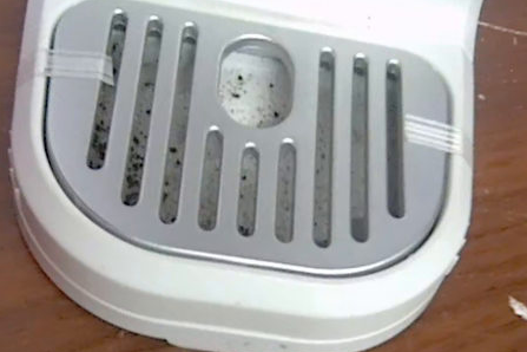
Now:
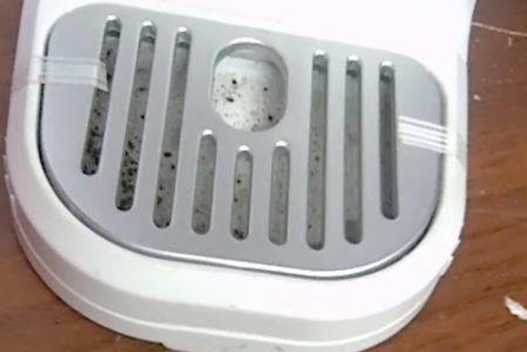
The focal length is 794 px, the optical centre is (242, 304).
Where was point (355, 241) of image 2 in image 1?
[361, 239]
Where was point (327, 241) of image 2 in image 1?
[333, 239]
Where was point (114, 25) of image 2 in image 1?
[121, 19]
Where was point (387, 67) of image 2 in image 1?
[393, 65]
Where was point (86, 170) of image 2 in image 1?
[92, 165]
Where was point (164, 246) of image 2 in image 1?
[170, 242]
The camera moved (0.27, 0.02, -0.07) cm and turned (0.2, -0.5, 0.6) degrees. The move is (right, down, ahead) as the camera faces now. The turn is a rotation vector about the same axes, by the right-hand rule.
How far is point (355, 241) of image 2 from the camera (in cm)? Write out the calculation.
In image 1: (361, 239)
Lens distortion: small
Without the rotation = (361, 239) rotated by (-0.2, 0.5, -0.6) degrees = (367, 240)
Disparity in x = 367 − 355 = 12 px
Pixels from centre = 367 − 242 = 125 px
Depth = (focal length × move right − pixels from centre × move ahead) / disparity = (794 × 0.27 − 125 × (-0.07)) / 12 = (214.38 − (-8.75)) / 12 = 223.13 / 12 = 18.6 cm
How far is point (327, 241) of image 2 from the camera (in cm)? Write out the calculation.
In image 1: (333, 239)
Lens distortion: small
Without the rotation = (333, 239) rotated by (-0.2, 0.5, -0.6) degrees = (339, 241)
Disparity in x = 339 − 327 = 12 px
Pixels from centre = 339 − 242 = 97 px
Depth = (focal length × move right − pixels from centre × move ahead) / disparity = (794 × 0.27 − 97 × (-0.07)) / 12 = (214.38 − (-6.79)) / 12 = 221.17 / 12 = 18.4 cm
